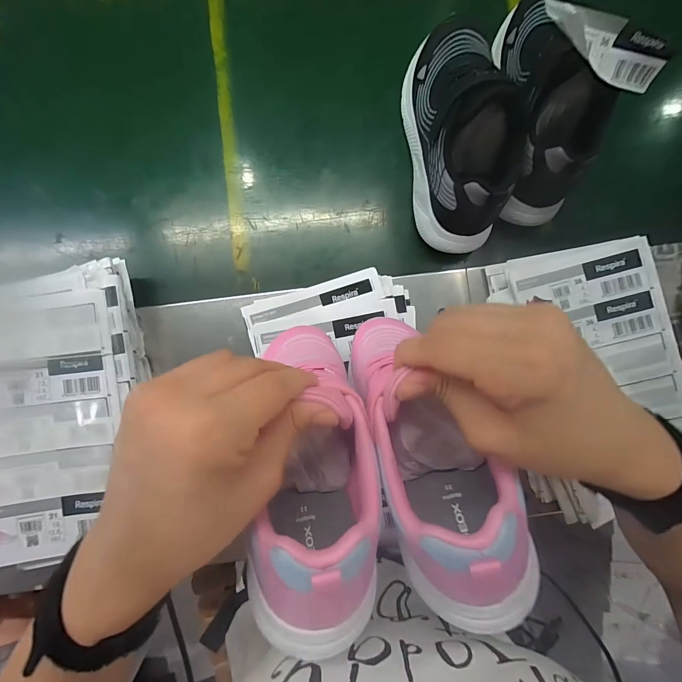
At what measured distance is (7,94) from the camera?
37.1 centimetres

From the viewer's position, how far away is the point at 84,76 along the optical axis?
1.240 ft

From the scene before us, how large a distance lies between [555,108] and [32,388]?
56.5 centimetres

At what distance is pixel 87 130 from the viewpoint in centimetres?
37.4

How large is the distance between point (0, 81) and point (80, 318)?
0.321m

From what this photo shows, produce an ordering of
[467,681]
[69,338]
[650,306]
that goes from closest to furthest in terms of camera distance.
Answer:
1. [467,681]
2. [69,338]
3. [650,306]

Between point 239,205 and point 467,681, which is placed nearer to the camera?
point 467,681

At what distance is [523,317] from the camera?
151mm

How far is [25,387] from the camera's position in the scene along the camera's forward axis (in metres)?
0.298

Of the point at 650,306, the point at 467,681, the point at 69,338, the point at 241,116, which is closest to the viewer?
the point at 467,681

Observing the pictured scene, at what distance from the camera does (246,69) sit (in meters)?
0.386

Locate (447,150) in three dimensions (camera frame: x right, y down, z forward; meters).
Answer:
(0.098, -0.176, 0.307)

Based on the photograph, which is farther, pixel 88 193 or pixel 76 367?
pixel 88 193

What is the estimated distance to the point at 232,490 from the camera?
0.139 meters

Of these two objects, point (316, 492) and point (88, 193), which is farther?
point (88, 193)

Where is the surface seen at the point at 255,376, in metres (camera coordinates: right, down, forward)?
(-0.041, 0.017, 0.158)

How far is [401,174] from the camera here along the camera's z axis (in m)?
0.385

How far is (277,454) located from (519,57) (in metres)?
0.454

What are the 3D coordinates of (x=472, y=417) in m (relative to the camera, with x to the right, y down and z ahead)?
(0.064, 0.037, 0.162)

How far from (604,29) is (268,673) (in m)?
0.509

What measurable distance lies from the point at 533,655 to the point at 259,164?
47.7cm

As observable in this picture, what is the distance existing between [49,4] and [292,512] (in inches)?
23.73

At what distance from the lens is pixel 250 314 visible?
334mm
